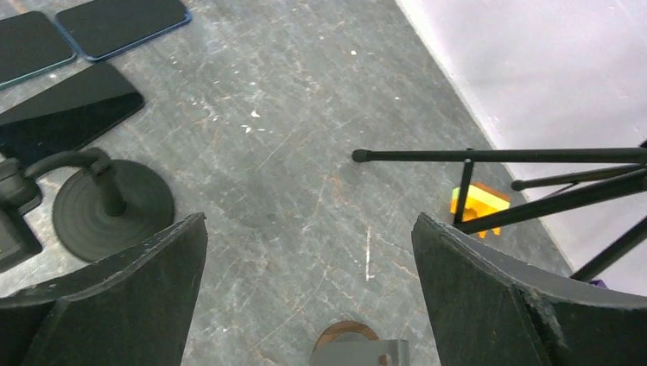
* **distance from camera to the spot at x=234, y=226:** 42.8 centimeters.
* **distance from camera to the spot at x=490, y=312:** 8.7 centimeters.
* **distance from camera to the spot at x=357, y=288:** 46.3 centimeters.
* **distance from camera to the spot at x=357, y=83:** 56.6 centimeters.
* **distance from camera to the spot at x=17, y=214:** 20.3 centimeters.
